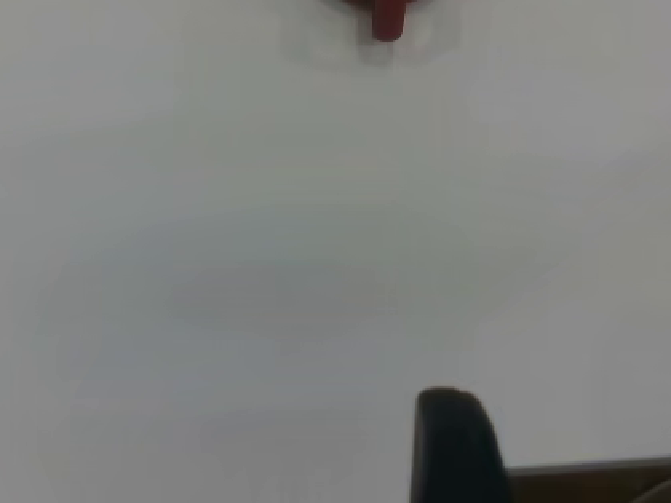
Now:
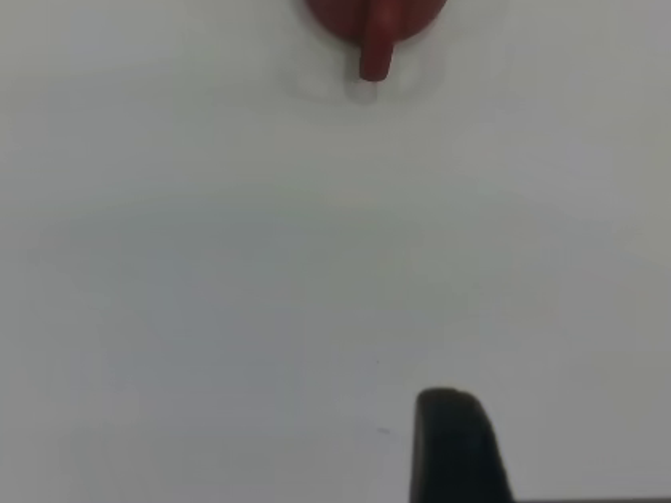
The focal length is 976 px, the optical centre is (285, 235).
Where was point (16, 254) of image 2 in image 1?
[29, 244]
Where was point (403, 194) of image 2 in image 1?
[427, 156]
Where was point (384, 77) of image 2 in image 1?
[398, 38]
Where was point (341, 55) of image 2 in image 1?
[352, 19]
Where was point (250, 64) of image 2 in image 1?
[259, 36]
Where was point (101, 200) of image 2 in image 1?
[113, 183]
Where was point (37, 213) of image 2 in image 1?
[48, 201]
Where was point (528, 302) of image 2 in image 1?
[568, 259]
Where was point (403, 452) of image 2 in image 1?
on the gripper
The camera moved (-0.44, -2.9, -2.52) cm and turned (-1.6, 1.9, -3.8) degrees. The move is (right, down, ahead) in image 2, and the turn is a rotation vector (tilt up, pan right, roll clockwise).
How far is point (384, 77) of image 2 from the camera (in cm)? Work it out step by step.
Same point in image 1: (398, 38)
Lens distortion: small
With the camera's turn undone = (398, 38) rotated by (1.6, -1.9, 3.8) degrees = (380, 17)
Shift in y = 17 − 77 = -60 px
Pixels from centre = 17 − 235 = -218 px
Depth = (focal length × move down − pixels from centre × move ahead) / shift = (976 × (-2.9) − (-218) × (-2.52)) / (-60) = (-2830.4 − 549.36) / (-60) = -3379.76 / (-60) = 56.3 cm
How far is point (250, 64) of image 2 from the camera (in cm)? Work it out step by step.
Same point in image 1: (259, 36)
Lens distortion: small
With the camera's turn undone = (259, 36) rotated by (1.6, -1.9, 3.8) degrees = (241, 5)
Shift in y = 5 − 64 = -59 px
Pixels from centre = 5 − 235 = -230 px
Depth = (focal length × move down − pixels from centre × move ahead) / shift = (976 × (-2.9) − (-230) × (-2.52)) / (-59) = (-2830.4 − 579.6) / (-59) = -3410 / (-59) = 57.8 cm
